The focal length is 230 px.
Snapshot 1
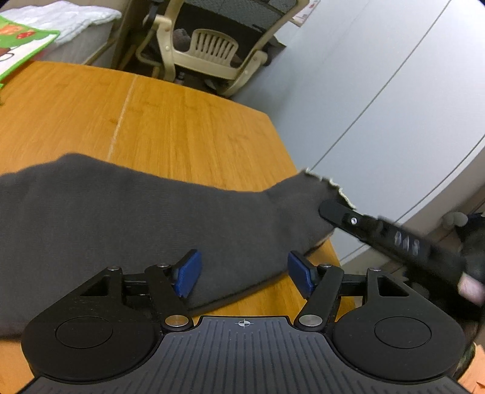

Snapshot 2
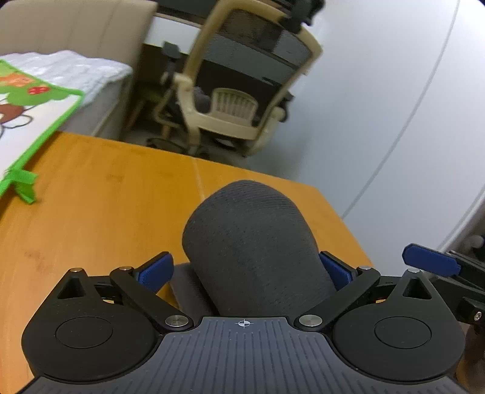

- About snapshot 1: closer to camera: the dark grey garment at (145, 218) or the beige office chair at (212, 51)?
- The dark grey garment
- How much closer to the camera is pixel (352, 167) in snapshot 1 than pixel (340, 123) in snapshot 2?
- 21.0 centimeters
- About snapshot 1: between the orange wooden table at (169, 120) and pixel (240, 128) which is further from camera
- Pixel (240, 128)
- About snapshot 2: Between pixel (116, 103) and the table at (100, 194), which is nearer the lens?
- The table at (100, 194)
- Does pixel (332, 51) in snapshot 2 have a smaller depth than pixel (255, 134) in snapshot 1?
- No
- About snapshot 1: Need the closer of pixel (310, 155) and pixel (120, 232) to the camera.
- Pixel (120, 232)
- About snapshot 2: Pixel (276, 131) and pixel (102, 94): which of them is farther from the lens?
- Pixel (276, 131)
